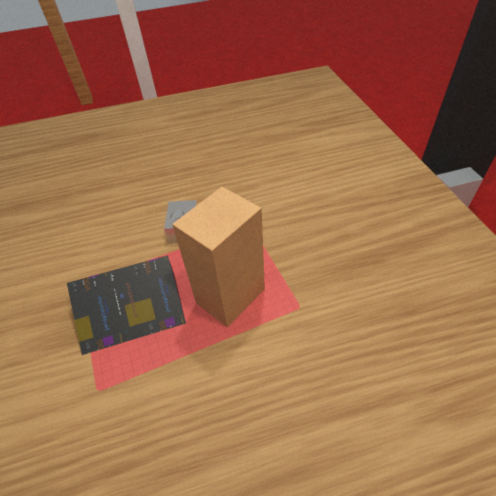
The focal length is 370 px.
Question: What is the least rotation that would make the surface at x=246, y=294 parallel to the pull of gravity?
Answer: 0°

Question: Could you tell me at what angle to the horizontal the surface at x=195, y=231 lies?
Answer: 1°

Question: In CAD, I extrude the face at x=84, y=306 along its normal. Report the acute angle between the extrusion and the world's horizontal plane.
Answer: 61°

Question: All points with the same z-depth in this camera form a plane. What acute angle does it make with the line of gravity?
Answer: 49°

